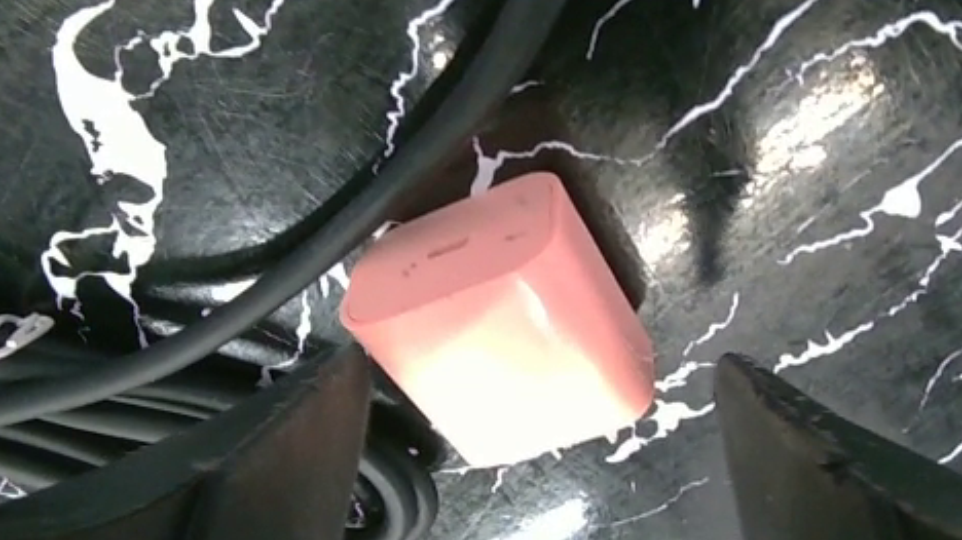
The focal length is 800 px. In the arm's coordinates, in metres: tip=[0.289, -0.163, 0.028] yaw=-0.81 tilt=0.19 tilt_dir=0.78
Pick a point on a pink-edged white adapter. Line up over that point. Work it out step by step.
Pink-edged white adapter: at (492, 306)
Spot straight below the gripper: (541, 376)
Error right in the picture ≈ -0.008 m
Error up in the picture ≈ 0.025 m
Picture right, in the arm's axes = (cos(yaw), sin(yaw)) = (cos(-0.81), sin(-0.81)) = (0.689, -0.724)
Picture up, in the arm's axes = (-sin(yaw), cos(yaw)) = (0.724, 0.689)
Move = error right × picture right + error up × picture up = -0.008 × (0.689, -0.724) + 0.025 × (0.724, 0.689) = (0.013, 0.023) m
Goal = tip + move = (0.289, -0.163) + (0.013, 0.023) = (0.302, -0.140) m
Distance to move = √(0.013² + 0.023²) = 0.026 m
Lined up before moving (within 0.02 m)? 0.026 ≥ 0.02, so no
